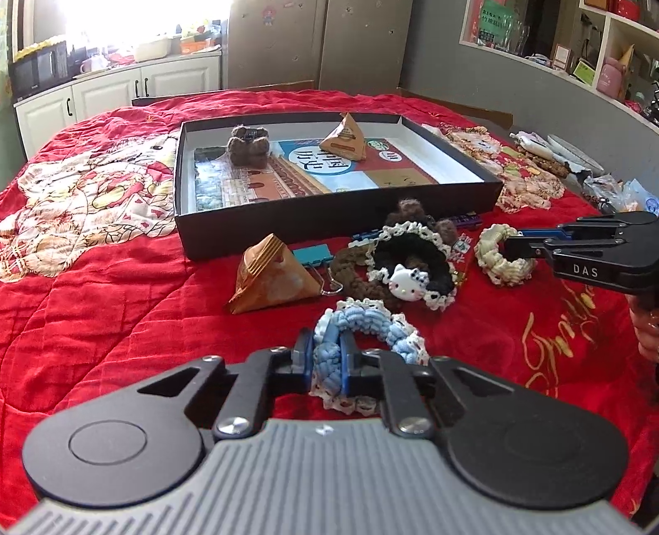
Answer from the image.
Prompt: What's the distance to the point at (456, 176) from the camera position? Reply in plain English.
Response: Roughly 34.8 centimetres.

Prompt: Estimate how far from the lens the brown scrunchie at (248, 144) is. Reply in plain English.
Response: Estimated at 29.4 centimetres.

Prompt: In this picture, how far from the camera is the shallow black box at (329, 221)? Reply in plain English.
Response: 23.4 centimetres or so.

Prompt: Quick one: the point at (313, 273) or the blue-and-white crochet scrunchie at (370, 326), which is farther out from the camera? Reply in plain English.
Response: I think the point at (313, 273).

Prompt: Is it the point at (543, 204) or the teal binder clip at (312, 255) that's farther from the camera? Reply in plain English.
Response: The point at (543, 204) is more distant.

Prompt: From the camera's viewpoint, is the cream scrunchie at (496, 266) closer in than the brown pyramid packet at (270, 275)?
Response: No.

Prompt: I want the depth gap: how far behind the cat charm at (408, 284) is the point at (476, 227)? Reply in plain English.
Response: Estimated 10.4 centimetres.

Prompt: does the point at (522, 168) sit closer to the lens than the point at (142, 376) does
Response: No.

